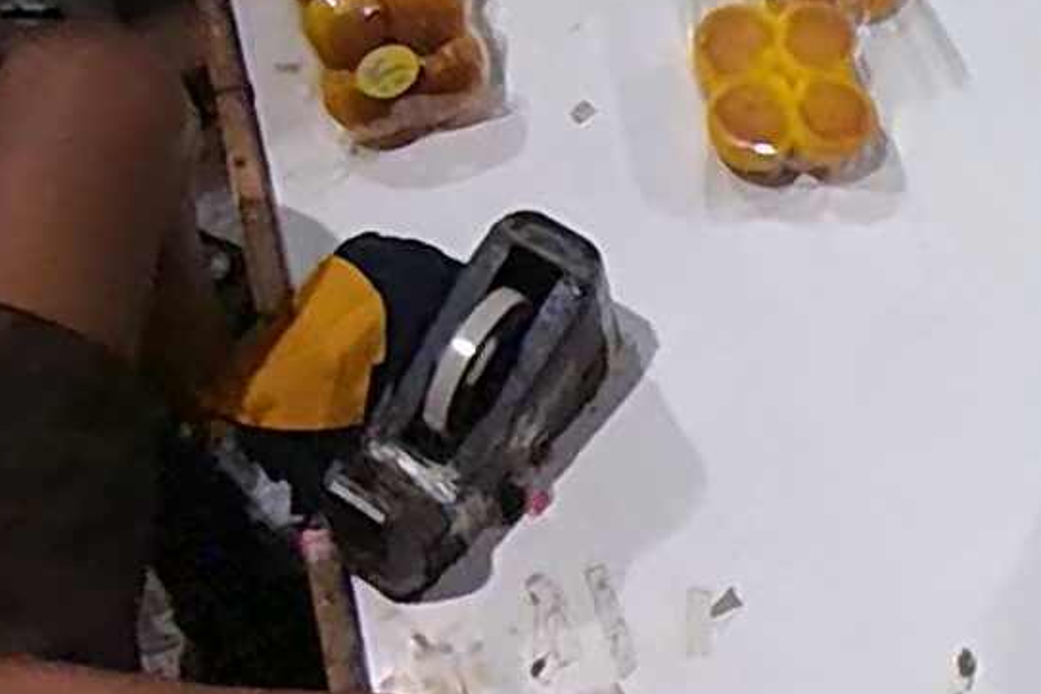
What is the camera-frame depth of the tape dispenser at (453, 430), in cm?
66.3
